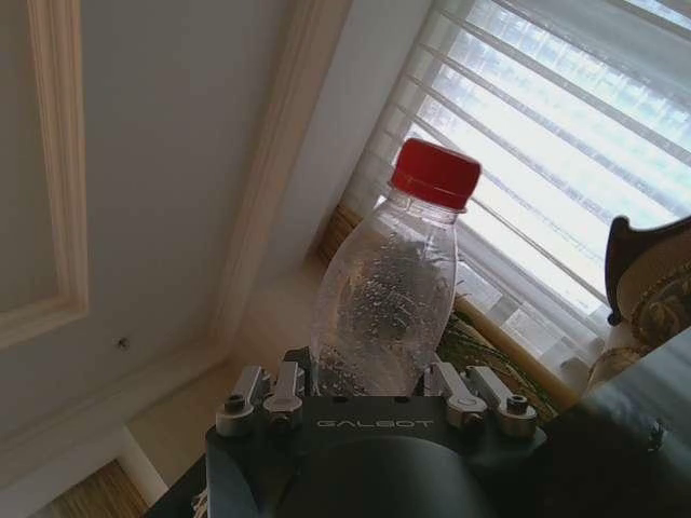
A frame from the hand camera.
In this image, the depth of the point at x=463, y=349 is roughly 87.3 in.
